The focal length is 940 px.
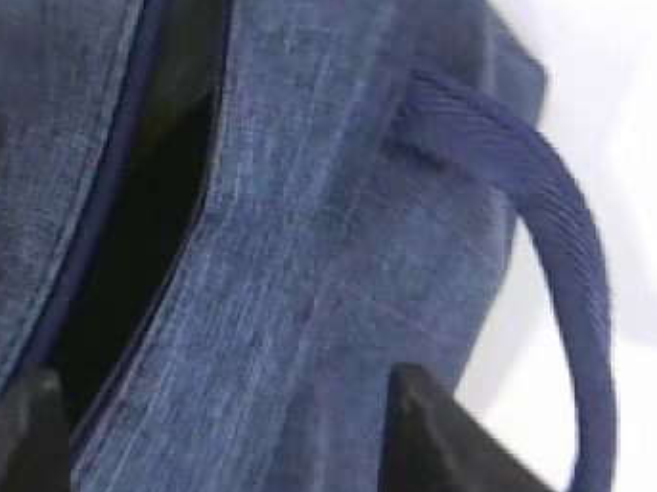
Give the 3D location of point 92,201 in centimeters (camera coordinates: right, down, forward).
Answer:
(-5.2, -1.0, 20.4)

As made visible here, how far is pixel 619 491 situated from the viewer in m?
0.33

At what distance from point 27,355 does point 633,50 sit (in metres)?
0.24

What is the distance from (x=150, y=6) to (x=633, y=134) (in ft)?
0.68

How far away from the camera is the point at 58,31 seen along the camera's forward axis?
200mm

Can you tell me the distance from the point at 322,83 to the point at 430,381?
0.278 ft

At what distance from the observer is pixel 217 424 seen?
0.607ft

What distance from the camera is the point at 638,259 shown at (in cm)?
33.7

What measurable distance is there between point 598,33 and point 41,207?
0.744ft

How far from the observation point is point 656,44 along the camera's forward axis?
346 mm

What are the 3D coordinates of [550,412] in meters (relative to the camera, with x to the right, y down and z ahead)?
(0.076, 0.057, 0.335)

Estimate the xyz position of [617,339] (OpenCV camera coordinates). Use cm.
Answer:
(9.7, 3.2, 33.5)

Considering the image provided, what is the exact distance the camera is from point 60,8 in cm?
19.9

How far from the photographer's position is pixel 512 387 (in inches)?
13.37

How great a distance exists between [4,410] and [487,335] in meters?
0.26

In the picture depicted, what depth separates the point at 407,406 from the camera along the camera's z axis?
0.349ft

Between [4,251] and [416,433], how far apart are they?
0.453 ft

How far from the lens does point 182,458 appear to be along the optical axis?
0.601 feet
